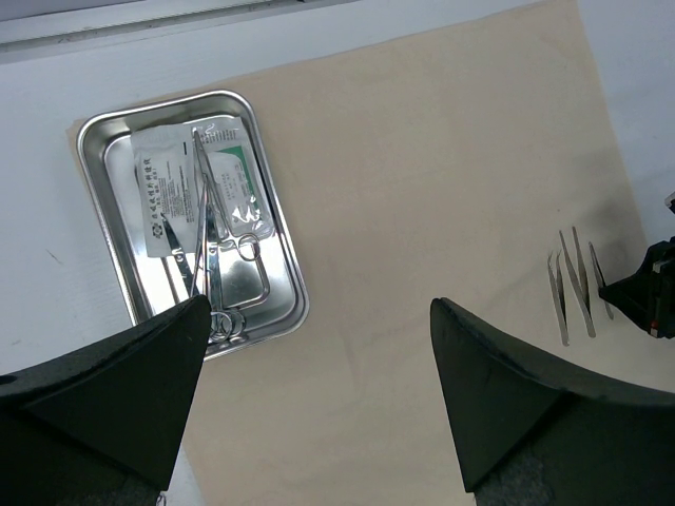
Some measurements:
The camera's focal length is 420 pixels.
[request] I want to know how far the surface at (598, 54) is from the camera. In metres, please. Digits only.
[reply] 0.524
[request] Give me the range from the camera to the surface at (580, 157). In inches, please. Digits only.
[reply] 20.3
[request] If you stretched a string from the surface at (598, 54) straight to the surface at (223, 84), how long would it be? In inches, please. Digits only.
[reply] 18.5
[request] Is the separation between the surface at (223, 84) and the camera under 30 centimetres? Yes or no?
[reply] No.
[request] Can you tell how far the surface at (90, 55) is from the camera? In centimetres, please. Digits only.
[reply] 40.7
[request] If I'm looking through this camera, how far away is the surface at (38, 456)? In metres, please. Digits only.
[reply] 0.064
